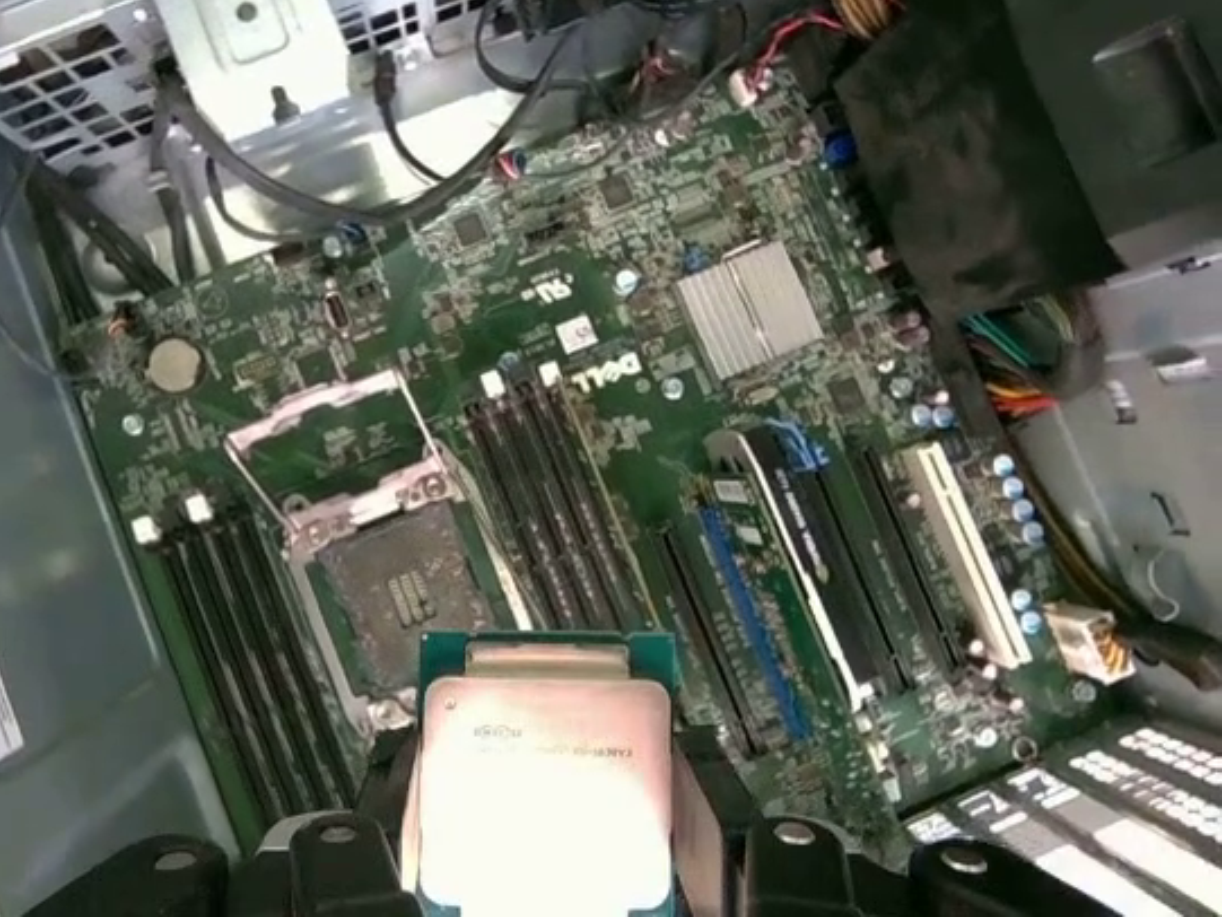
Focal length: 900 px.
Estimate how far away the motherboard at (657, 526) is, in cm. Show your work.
Physical size ≈ 30.4 cm
Edges: (190, 704), (954, 414)
Apparent size = √((954 − 190)² + (704 − 414)²) = 817 px
Depth = focal length × physical size ÷ apparent size = 900 × 30.4 ÷ 817 = 33.5 cm
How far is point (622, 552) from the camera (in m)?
0.328
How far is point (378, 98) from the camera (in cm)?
35.7
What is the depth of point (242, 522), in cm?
33.2
